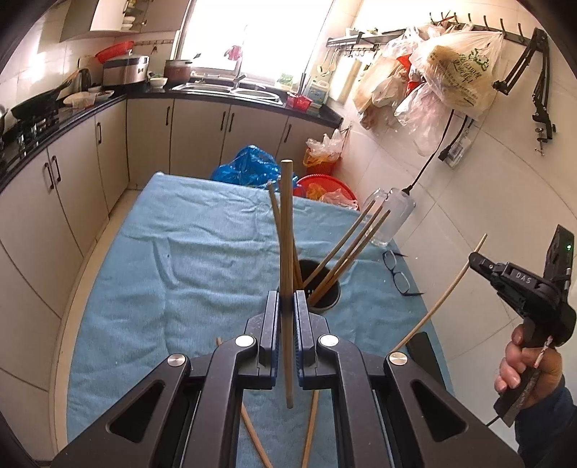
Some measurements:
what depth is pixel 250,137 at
130.2 cm

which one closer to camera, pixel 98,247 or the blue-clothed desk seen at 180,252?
the blue-clothed desk seen at 180,252

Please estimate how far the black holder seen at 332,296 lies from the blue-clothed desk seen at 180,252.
26.9 cm

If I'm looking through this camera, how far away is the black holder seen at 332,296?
29.7 cm

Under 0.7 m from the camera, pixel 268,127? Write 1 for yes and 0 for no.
0

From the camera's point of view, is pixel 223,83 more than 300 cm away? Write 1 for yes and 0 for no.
0

